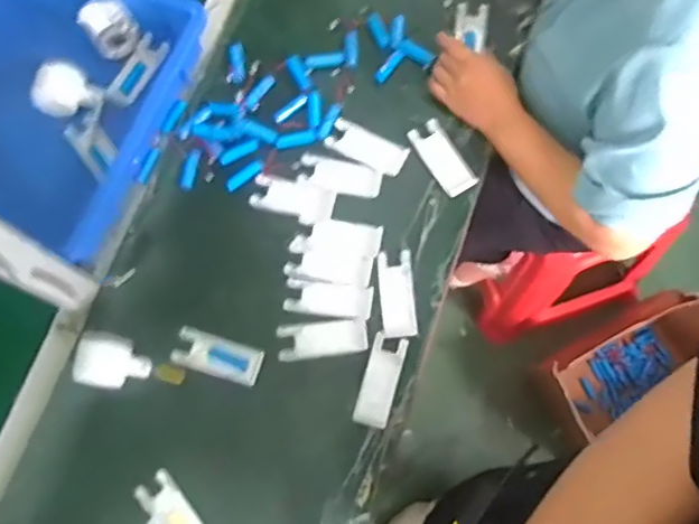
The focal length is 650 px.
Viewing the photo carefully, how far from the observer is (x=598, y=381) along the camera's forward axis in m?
1.601

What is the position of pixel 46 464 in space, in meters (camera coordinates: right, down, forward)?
(-0.352, 0.235, 0.754)

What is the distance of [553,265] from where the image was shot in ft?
4.714

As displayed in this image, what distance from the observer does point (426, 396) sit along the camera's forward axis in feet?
5.362

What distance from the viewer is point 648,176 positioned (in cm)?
69.1

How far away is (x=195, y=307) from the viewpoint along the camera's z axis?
2.698 feet

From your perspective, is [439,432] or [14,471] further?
[439,432]

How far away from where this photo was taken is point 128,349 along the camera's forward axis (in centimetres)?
79.3

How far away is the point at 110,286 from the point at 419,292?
15.48 inches

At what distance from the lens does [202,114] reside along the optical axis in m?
0.876

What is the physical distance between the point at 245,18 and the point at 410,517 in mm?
1195

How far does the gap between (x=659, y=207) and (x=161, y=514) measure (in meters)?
0.664

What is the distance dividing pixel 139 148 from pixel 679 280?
4.872ft

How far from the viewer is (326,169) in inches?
33.61

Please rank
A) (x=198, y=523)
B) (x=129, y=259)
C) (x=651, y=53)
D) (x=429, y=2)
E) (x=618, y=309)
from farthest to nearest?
1. (x=618, y=309)
2. (x=429, y=2)
3. (x=129, y=259)
4. (x=198, y=523)
5. (x=651, y=53)

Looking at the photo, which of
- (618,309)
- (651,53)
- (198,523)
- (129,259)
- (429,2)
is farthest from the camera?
(618,309)

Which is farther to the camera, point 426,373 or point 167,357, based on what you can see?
point 426,373

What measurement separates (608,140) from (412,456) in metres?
1.106

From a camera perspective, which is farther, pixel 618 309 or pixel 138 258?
pixel 618 309

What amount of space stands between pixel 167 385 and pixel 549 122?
1.891ft

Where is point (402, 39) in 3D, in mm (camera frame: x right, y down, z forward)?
(74, -309, 901)

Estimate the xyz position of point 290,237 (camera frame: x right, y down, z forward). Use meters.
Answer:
(-0.076, -0.031, 0.836)

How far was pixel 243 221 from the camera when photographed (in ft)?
2.770
